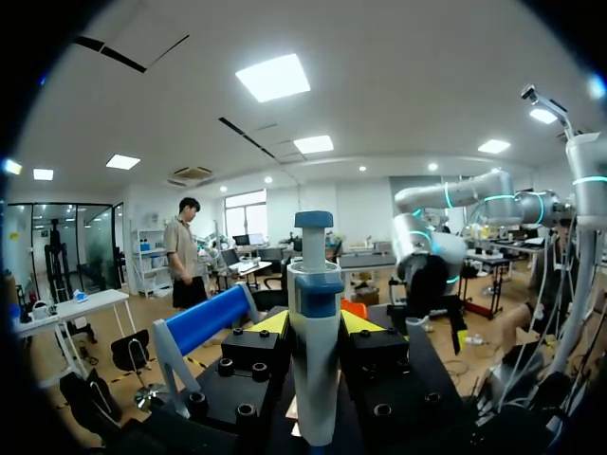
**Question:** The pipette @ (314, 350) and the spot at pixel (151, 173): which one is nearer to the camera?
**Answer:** pipette @ (314, 350)

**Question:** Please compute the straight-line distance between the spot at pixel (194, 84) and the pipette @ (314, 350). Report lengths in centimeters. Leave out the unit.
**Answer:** 226.9

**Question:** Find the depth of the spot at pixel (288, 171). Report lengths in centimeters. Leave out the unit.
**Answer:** 453.7

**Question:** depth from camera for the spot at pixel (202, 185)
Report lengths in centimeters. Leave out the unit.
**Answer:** 437.0

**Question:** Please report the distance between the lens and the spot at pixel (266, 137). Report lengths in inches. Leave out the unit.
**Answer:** 112.5

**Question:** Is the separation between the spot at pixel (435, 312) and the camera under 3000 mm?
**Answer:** yes

